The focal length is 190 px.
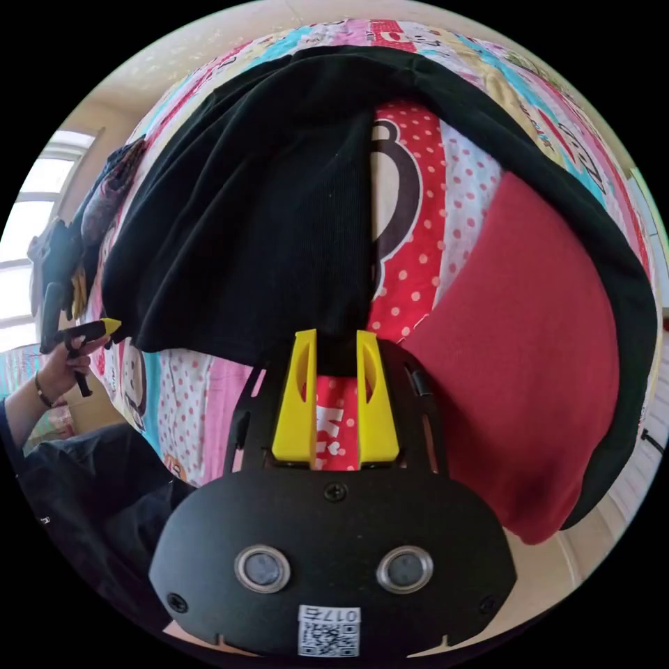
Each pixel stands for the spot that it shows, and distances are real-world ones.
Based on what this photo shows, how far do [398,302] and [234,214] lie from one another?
0.192 m

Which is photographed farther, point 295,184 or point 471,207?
point 295,184

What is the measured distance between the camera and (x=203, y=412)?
0.666 feet

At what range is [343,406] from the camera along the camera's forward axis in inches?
6.59

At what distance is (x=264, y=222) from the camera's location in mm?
171

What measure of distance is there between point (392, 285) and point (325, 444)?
0.501 ft

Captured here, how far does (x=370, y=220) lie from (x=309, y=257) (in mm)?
62

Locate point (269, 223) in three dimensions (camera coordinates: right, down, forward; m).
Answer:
(-0.065, -0.119, 0.170)

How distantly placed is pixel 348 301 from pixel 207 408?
8.18 inches

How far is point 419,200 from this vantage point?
133 millimetres

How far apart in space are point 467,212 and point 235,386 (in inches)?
11.27

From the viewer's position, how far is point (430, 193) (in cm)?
13.0

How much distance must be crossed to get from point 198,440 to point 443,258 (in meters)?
0.340

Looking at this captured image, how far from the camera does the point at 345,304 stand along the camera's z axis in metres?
0.157

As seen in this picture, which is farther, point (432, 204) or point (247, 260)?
point (247, 260)

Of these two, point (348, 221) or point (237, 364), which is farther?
point (237, 364)

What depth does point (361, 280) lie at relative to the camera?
15.3 centimetres

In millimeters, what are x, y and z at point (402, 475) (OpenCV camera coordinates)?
(20, 40, 48)

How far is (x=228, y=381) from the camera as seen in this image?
196 millimetres

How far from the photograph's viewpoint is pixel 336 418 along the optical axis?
0.168m

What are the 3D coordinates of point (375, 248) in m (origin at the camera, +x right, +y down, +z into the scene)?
(0.035, -0.078, 0.151)
